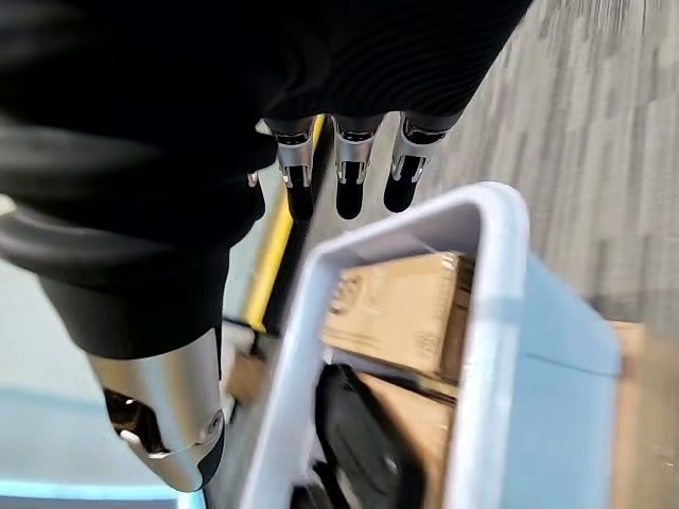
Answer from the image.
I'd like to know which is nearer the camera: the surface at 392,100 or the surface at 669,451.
The surface at 392,100, by the look of it.
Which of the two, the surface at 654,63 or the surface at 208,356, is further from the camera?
The surface at 654,63 is further.
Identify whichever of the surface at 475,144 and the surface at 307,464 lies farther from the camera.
The surface at 475,144 is further.
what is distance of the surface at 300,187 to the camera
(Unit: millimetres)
168 millimeters from the camera.
